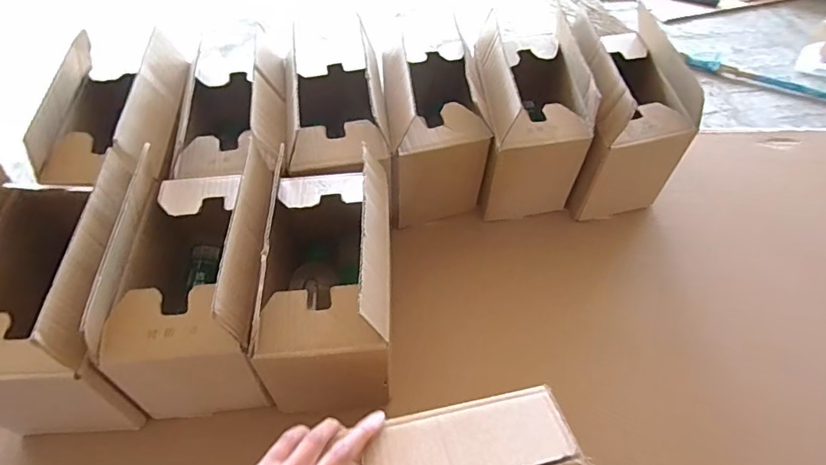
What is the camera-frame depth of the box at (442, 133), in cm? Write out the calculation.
Opposite edges: (425, 13), (440, 219)
Physical size across the view ≈ 30.1 cm
Apparent size = √((440 - 425)² + (219 - 13)²) = 207 px
Focal length ≈ 490 px
Depth = focal length × physical size / apparent size = 490 × 30.1 / 207 = 71.3 cm
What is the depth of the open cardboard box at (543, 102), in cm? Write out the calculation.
Opposite edges: (531, 14), (543, 213)
Physical size across the view ≈ 29.7 cm
Apparent size = √((543 - 531)² + (213 - 14)²) = 199 px
Depth = focal length × physical size / apparent size = 490 × 29.7 / 199 = 73.1 cm
